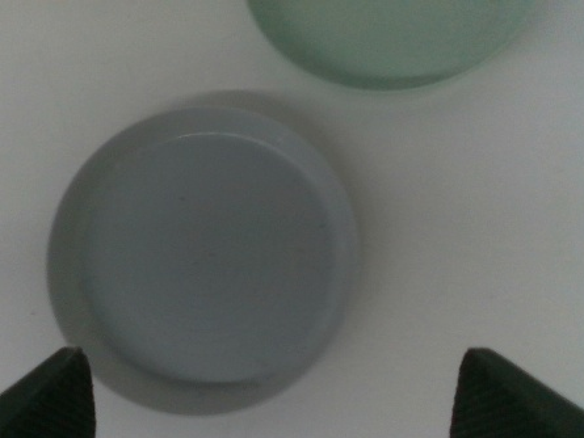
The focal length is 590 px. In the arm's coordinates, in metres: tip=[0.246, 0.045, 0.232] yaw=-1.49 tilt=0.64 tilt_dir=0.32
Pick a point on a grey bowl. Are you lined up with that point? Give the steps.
Grey bowl: at (202, 256)
Spot straight below the gripper: (324, 396)
Offset right in the image ≈ -0.070 m
Offset up in the image ≈ 0.082 m
Image right, in the arm's axes = (cos(yaw), sin(yaw)) = (cos(-1.49), sin(-1.49)) = (0.081, -0.997)
Image up, in the arm's axes = (-sin(yaw), cos(yaw)) = (0.997, 0.081)
Move = offset right × image right + offset up × image up = -0.070 × (0.081, -0.997) + 0.082 × (0.997, 0.081) = (0.076, 0.076) m
New position = tip + move = (0.246, 0.045) + (0.076, 0.076) = (0.322, 0.121) m
Length of the move = √(0.076² + 0.076²) = 0.107 m
Lined up (within 0.02 m)? 0.107 ≥ 0.02, so no
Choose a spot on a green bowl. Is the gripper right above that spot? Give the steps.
Green bowl: at (393, 39)
Spot straight below the gripper: (324, 396)
Offset right in the image ≈ 0.050 m
Offset up in the image ≈ 0.218 m
Image right, in the arm's axes = (cos(yaw), sin(yaw)) = (cos(-1.49), sin(-1.49)) = (0.081, -0.997)
Image up, in the arm's axes = (-sin(yaw), cos(yaw)) = (0.997, 0.081)
Move = offset right × image right + offset up × image up = 0.050 × (0.081, -0.997) + 0.218 × (0.997, 0.081) = (0.221, -0.032) m
New position = tip + move = (0.246, 0.045) + (0.221, -0.032) = (0.467, 0.013) m
Length of the move = √(0.221² + (-0.032)²) = 0.223 m
Lined up (within 0.02 m)? 0.223 ≥ 0.02, so no
